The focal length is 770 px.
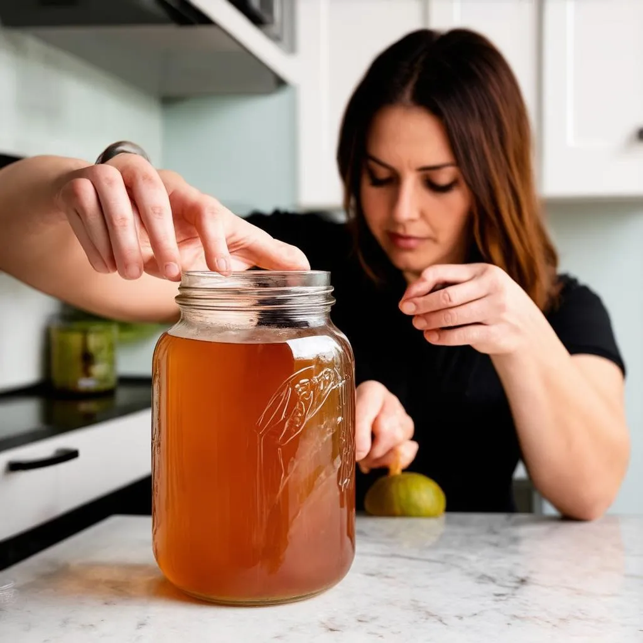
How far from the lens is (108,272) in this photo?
642 millimetres

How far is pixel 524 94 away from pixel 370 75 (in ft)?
2.71

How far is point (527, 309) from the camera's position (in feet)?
2.95

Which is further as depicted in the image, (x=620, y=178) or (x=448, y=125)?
(x=620, y=178)

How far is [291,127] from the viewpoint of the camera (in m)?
2.22

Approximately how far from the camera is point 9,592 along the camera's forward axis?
0.64 metres

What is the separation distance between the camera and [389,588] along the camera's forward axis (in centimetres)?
63

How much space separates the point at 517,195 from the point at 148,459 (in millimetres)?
845

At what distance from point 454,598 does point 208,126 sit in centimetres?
193

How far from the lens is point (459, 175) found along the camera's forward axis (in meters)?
1.21

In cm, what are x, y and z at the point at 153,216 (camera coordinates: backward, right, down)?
(-61, -13, -8)

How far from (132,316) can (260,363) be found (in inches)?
20.8

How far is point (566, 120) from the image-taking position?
1.95 meters

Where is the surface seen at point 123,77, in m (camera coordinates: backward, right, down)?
(-1.87, -0.48, -0.59)

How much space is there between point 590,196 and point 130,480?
1.33 meters

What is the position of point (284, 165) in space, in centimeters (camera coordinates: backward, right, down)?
(-224, -11, -45)

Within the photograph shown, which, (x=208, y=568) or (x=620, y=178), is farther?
(x=620, y=178)

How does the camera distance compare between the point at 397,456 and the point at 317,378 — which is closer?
the point at 317,378

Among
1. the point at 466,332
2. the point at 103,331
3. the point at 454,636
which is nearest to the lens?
the point at 454,636

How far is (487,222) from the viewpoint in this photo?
1.26 metres

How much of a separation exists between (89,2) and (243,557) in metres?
1.03

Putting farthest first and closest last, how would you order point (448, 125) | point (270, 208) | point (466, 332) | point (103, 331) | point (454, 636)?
point (270, 208), point (103, 331), point (448, 125), point (466, 332), point (454, 636)

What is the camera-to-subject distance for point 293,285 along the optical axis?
576 mm
